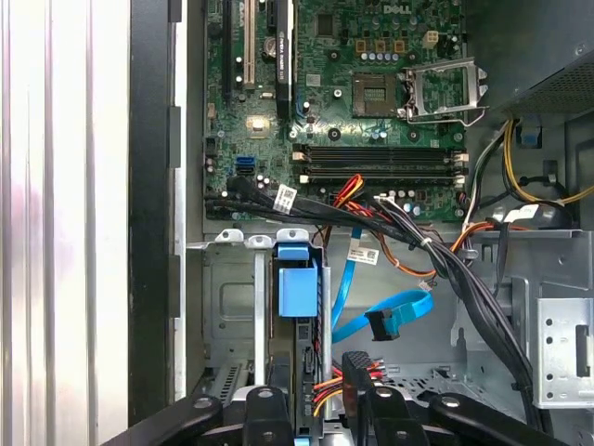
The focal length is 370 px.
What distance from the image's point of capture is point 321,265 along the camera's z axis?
212mm

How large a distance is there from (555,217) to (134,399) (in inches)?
13.83

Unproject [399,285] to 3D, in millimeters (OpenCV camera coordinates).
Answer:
(102, 57, 359)

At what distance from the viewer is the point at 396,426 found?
0.092 meters

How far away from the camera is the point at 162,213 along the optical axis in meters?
0.181

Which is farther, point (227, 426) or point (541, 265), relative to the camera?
point (541, 265)

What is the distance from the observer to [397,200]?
0.341 meters

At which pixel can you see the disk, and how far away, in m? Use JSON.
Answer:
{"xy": [297, 292], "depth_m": 0.200}

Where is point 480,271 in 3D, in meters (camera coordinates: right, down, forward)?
(0.159, 0.038, 0.314)

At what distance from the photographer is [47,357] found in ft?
1.141

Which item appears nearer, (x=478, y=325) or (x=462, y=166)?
(x=478, y=325)

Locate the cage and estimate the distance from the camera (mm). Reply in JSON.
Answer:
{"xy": [228, 315], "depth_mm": 350}

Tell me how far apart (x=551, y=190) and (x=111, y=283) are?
43.5 centimetres

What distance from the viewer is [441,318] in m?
0.360

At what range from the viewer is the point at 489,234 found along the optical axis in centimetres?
29.6

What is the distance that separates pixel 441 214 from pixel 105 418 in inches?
14.73

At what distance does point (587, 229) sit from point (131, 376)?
1.266ft

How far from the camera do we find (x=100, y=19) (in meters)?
0.354

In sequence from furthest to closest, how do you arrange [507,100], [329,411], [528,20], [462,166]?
[462,166], [507,100], [528,20], [329,411]
